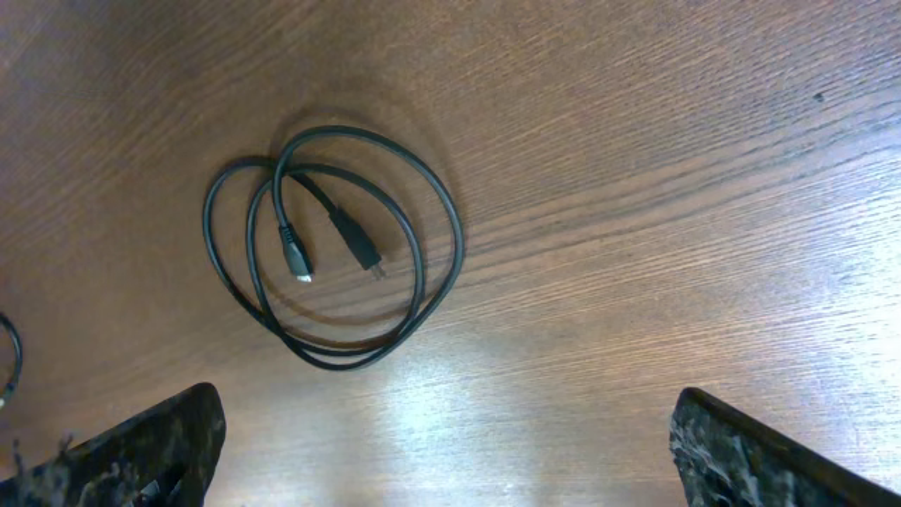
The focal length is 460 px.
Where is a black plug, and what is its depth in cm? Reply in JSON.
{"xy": [361, 245], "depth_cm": 28.6}
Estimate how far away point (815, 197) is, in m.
0.202
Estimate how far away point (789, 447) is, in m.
0.067
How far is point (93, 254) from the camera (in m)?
0.405
